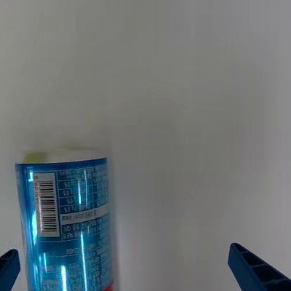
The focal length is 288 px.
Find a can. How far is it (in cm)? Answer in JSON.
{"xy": [68, 273], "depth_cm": 15.0}
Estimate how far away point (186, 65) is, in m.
0.185
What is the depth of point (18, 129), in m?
0.190
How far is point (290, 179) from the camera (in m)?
0.195
